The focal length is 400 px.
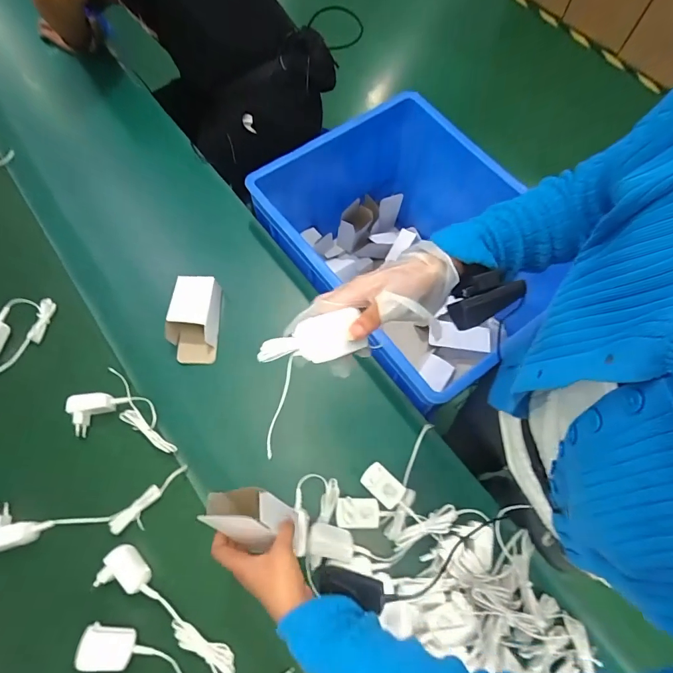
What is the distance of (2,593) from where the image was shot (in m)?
0.588

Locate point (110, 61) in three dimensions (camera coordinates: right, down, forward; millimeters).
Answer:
(-576, -701, 1020)

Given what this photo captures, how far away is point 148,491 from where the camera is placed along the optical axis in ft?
1.943

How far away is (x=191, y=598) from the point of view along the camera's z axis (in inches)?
21.73

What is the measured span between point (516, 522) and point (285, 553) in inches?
14.57

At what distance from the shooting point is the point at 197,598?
553mm

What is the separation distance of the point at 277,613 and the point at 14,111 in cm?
134.3

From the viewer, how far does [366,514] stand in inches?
22.37

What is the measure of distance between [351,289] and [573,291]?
0.191 metres

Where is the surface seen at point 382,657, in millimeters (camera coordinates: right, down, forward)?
(40, 277, 346)

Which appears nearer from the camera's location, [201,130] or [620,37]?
[201,130]

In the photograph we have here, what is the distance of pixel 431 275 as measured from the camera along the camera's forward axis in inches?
13.68

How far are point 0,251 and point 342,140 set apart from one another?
0.781 metres

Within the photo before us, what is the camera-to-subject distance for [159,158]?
939mm

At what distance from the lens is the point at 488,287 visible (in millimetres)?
362

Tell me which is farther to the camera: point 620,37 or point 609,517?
point 620,37

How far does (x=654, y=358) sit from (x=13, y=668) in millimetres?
829

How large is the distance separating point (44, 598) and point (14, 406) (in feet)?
0.984

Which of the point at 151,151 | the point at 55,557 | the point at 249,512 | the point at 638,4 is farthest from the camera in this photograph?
the point at 638,4

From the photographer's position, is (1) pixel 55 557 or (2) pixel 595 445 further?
(1) pixel 55 557

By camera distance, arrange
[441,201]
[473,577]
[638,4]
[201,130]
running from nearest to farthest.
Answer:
1. [473,577]
2. [441,201]
3. [201,130]
4. [638,4]

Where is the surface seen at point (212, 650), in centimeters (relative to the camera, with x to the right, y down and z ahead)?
(-16.1, 40.7, 51.9)

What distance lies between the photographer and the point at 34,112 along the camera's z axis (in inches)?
42.93
